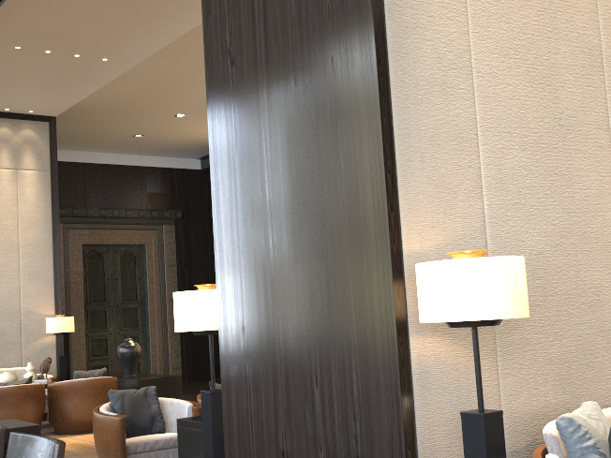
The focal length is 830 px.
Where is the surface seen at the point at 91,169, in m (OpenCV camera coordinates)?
(-3.96, -1.09, 15.17)

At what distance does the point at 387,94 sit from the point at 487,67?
63 cm

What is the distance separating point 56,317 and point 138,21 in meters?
4.67

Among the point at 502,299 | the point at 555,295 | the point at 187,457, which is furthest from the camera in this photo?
the point at 187,457

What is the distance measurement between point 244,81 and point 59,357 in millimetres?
8097

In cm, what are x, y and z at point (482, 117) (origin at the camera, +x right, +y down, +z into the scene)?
(75, -47, 356)

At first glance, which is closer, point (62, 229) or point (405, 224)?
point (405, 224)

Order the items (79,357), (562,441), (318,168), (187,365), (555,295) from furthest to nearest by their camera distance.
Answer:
(187,365), (79,357), (555,295), (318,168), (562,441)

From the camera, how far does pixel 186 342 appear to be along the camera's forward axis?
15.9m

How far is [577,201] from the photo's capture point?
12.8 feet

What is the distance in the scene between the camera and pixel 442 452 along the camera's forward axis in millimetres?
3181

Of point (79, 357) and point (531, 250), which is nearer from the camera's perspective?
point (531, 250)

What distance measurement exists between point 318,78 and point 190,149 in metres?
12.4

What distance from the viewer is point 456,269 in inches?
110

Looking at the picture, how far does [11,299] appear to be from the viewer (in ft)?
36.2

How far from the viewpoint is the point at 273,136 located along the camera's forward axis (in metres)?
3.72

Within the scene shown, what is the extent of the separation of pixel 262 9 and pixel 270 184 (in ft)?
2.64

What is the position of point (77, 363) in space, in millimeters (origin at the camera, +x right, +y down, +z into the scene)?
(-4058, 2400, 14552)

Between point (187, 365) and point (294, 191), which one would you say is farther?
point (187, 365)

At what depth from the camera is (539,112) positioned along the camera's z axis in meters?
3.79

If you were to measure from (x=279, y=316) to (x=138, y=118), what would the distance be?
9891 millimetres

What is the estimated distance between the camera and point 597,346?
3.85 m

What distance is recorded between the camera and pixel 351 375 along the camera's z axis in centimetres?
327
